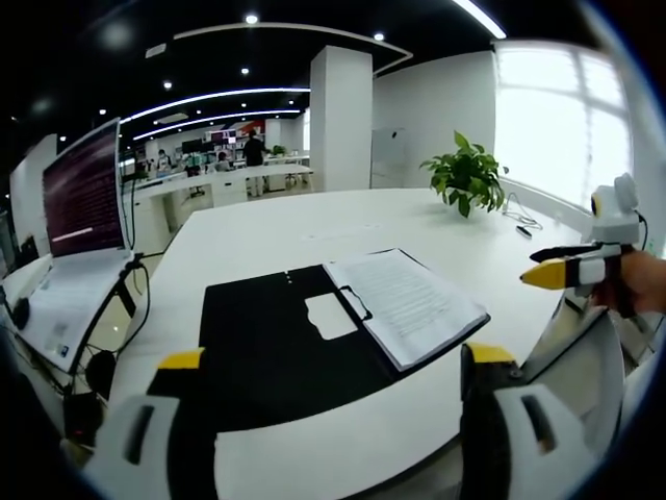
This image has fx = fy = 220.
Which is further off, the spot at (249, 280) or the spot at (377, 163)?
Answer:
the spot at (377, 163)
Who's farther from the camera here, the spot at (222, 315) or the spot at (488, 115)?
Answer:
the spot at (488, 115)
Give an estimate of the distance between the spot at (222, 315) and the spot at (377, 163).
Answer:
3.857m
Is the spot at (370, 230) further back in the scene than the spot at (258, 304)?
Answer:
yes
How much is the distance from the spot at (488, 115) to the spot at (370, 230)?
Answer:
2.482m
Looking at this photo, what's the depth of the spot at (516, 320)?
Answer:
0.309m
